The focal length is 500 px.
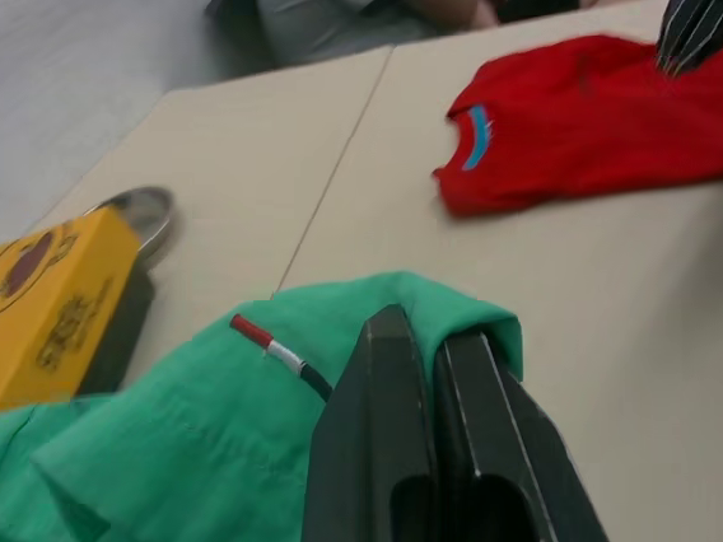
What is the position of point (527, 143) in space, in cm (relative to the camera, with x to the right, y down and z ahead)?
(13.1, -10.1, 40.1)

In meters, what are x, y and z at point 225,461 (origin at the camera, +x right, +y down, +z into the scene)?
(-0.027, 0.038, 0.097)

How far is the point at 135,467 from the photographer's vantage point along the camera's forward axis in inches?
3.56

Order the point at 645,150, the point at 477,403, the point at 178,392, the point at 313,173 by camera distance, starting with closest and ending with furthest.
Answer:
1. the point at 477,403
2. the point at 178,392
3. the point at 645,150
4. the point at 313,173

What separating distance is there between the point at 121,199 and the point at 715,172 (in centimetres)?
51.6

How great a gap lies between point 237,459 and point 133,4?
34.14 inches

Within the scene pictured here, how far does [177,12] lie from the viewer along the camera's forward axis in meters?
0.841

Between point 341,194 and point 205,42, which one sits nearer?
point 341,194

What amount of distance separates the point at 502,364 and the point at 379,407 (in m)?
0.020

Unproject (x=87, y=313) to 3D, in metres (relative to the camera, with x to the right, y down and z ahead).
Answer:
(-0.180, 0.028, 0.322)

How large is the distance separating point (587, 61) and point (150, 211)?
0.443 meters

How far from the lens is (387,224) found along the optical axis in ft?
1.318

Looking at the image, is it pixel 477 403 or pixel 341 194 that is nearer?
pixel 477 403

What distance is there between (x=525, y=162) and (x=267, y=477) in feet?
1.124

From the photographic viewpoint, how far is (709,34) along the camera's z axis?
0.201 metres

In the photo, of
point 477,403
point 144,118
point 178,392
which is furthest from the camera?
point 144,118

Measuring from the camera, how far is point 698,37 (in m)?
0.203

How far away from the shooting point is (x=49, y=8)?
25.36 inches

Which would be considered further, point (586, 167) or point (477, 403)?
point (586, 167)

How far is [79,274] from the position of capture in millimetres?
326

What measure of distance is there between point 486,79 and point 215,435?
0.477 m

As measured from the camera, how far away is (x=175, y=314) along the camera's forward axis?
0.400 m

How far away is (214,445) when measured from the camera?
98mm
